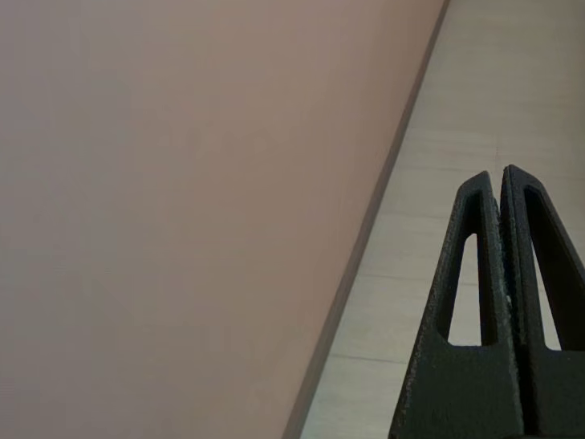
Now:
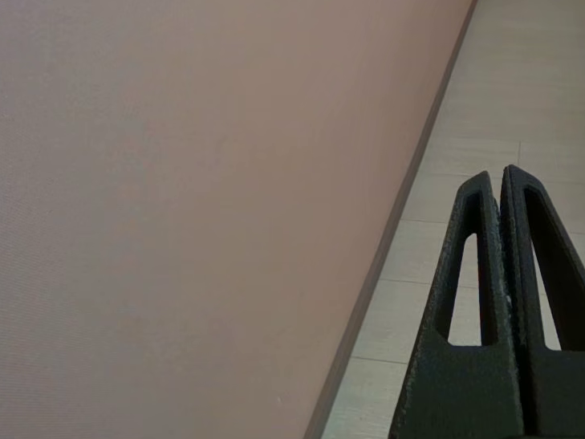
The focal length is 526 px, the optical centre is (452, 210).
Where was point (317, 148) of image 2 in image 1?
[296, 140]
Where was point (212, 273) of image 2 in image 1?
[187, 272]
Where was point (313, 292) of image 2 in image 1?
[291, 289]
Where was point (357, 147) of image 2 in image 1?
[336, 138]
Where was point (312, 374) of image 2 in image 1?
[290, 374]
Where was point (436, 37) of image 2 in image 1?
[415, 27]
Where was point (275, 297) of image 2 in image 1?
[253, 295]
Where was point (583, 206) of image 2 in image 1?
[563, 200]
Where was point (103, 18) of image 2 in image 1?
out of view
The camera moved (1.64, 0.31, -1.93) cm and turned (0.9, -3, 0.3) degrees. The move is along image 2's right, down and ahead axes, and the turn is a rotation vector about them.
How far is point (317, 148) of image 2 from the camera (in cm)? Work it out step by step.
Match in image 1: (296, 140)
Lens distortion: small
With the camera's turn undone = (296, 140) rotated by (-0.9, 3, -0.3) degrees = (325, 150)
Disparity in x = 325 - 317 = 8 px, too small to triangulate
Depth: about 71.5 cm
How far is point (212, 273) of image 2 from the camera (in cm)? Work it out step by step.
Match in image 1: (187, 272)
Lens distortion: small
With the camera's turn undone = (187, 272) rotated by (-0.9, 3, -0.3) degrees = (221, 280)
Disparity in x = 221 - 212 = 9 px, too small to triangulate
Depth: about 47.7 cm
